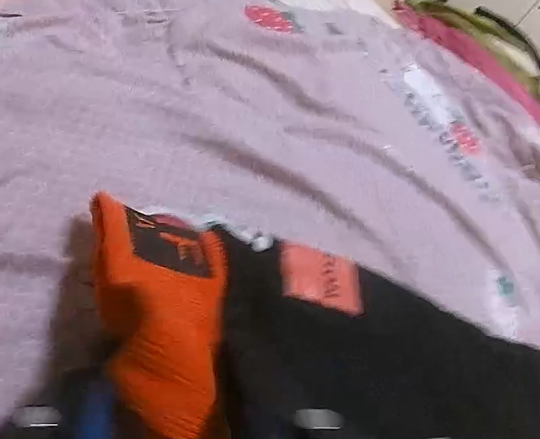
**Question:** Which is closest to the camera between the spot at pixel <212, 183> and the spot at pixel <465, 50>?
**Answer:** the spot at pixel <212, 183>

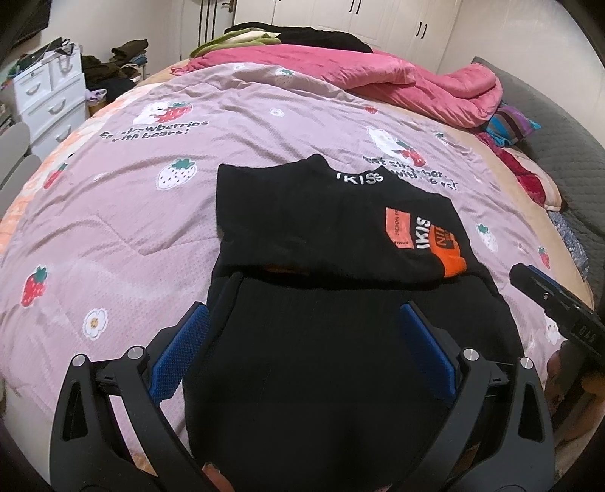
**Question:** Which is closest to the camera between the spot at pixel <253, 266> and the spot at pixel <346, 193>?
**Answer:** the spot at pixel <253, 266>

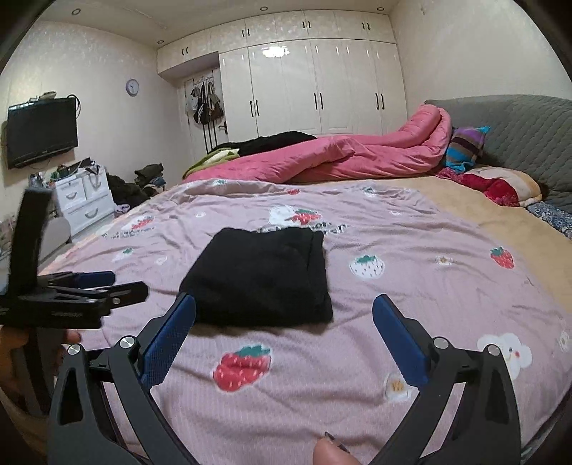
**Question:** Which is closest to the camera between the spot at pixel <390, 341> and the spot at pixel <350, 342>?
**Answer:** the spot at pixel <390, 341>

